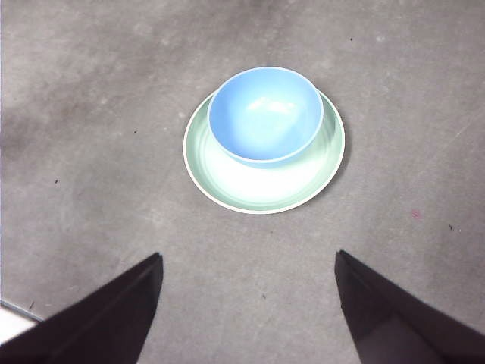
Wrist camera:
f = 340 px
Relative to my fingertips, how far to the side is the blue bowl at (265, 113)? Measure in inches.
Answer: 0.9 inches right.
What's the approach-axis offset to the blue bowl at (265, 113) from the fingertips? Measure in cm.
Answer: 36.5 centimetres in the pointing direction.
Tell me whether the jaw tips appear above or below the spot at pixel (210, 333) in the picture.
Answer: The jaw tips appear above the spot at pixel (210, 333) in the picture.
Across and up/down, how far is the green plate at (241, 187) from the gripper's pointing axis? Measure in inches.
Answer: You'd move 0.4 inches left and 3.5 inches down.
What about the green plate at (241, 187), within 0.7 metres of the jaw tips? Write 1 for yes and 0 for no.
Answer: 1
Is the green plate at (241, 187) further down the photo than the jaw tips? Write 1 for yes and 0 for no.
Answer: 0.
